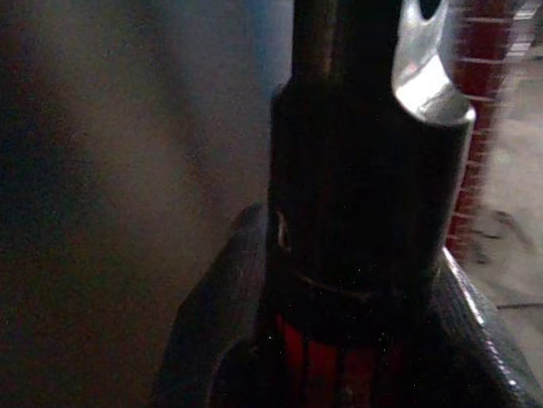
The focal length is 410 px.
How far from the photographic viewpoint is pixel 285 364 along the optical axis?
65 mm

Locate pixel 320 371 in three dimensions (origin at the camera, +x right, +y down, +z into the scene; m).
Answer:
(0.007, 0.025, 0.062)

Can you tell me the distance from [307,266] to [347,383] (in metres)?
0.02

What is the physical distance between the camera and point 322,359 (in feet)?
0.20

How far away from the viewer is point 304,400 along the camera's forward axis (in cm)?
6.6

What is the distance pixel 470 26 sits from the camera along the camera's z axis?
0.48m

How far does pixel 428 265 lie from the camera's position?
57mm

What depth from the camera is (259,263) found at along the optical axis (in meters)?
0.07

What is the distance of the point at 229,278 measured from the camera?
65mm

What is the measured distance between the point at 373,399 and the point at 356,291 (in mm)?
21

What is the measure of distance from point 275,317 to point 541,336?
3.371 ft

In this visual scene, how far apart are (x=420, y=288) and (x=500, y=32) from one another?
1.731 feet

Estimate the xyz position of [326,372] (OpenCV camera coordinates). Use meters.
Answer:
(0.008, 0.025, 0.062)

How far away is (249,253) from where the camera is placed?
0.229 feet

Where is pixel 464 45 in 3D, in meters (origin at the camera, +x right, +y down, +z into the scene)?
(0.245, -0.201, 0.501)

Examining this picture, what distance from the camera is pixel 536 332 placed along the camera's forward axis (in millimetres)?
872
